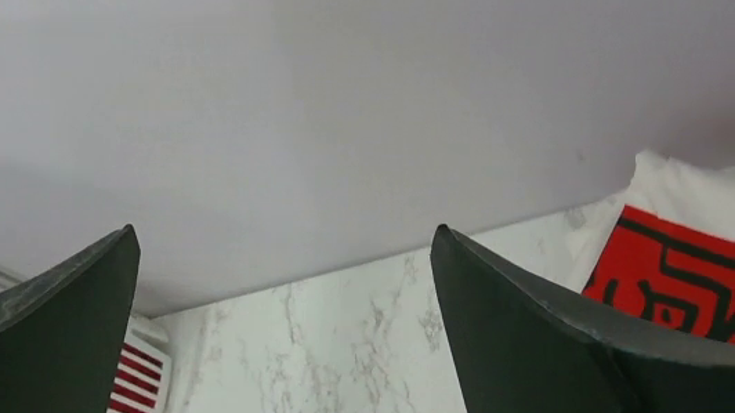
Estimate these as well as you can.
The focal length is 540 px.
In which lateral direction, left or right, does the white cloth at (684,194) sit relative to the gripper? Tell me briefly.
Easy: right.
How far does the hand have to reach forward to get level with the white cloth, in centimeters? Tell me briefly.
Around 14.3 cm forward.
